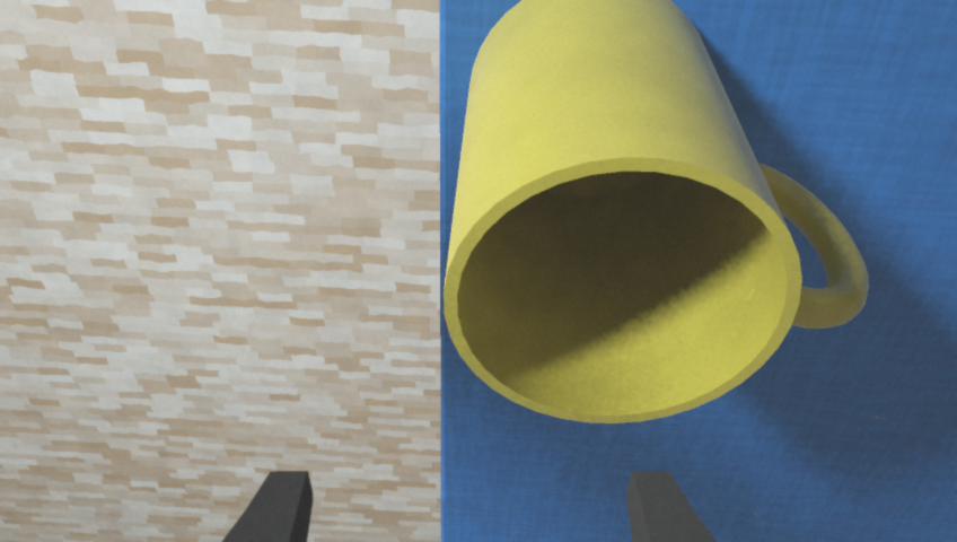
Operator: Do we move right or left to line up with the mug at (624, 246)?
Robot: right
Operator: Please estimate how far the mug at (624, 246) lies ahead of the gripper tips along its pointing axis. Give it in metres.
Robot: around 0.110 metres
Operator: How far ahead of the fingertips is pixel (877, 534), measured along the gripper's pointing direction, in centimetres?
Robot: around 13.5 centimetres
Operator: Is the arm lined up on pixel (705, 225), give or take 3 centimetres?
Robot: no
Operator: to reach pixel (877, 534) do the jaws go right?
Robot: yes
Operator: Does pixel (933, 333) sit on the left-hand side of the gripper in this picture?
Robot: no
